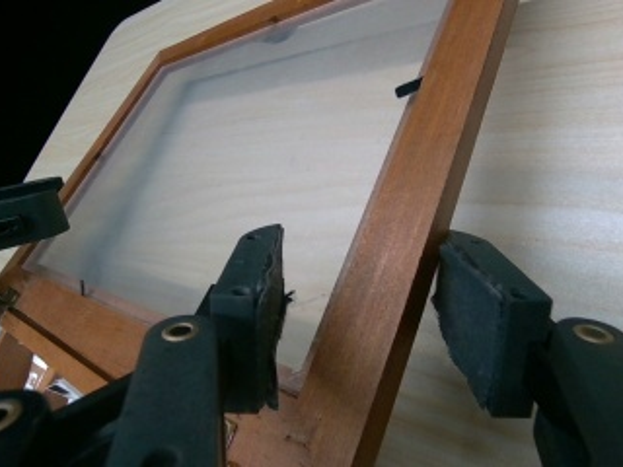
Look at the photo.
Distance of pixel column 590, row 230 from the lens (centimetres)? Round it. The depth is 12 cm.
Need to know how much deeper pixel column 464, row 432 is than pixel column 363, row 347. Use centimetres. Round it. 3 cm behind.
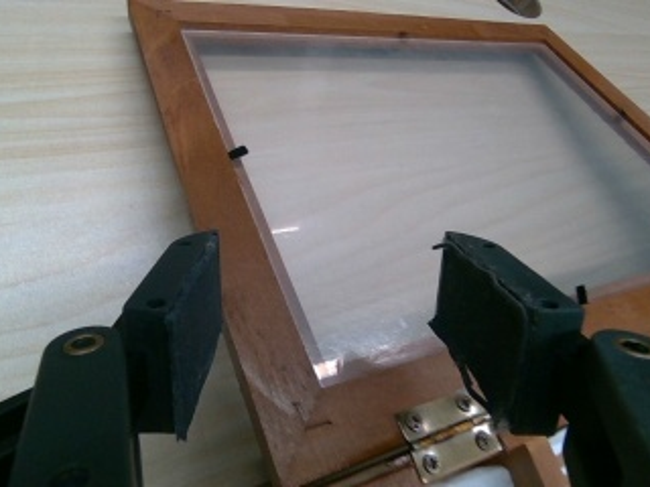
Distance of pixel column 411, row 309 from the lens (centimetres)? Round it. The depth is 18 cm.
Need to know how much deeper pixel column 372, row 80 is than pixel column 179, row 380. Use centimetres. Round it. 16 cm behind.
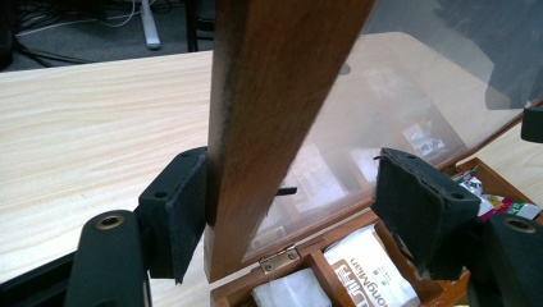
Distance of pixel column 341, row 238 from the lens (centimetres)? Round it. The depth is 18 cm.
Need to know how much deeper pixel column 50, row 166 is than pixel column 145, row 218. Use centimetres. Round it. 17 cm behind.
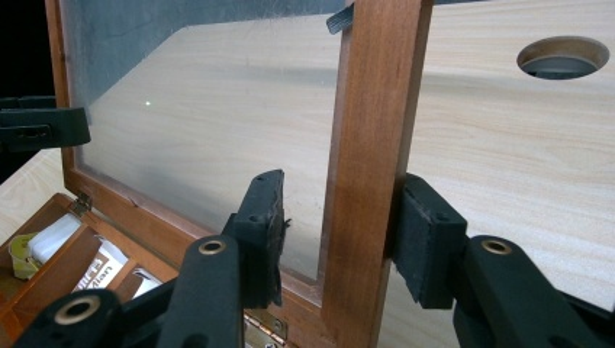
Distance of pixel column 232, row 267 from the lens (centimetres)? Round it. The depth is 6 cm.
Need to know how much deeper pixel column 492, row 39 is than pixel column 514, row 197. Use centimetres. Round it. 9 cm behind.
